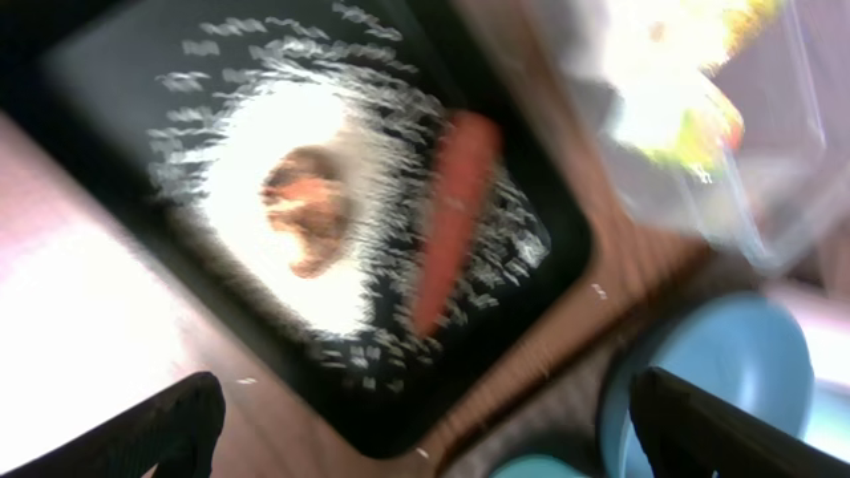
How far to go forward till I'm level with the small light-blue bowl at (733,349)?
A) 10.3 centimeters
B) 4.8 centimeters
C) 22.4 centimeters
C)
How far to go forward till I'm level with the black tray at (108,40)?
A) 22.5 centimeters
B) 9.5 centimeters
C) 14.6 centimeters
C)
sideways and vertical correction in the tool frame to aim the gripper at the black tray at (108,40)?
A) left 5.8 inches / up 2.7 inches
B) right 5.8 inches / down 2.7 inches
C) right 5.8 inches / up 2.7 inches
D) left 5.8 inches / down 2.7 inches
A)
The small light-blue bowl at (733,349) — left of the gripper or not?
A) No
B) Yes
A)
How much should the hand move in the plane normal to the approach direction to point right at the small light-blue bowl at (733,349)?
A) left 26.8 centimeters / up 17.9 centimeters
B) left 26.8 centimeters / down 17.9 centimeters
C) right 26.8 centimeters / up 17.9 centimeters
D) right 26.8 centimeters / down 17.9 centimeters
D)
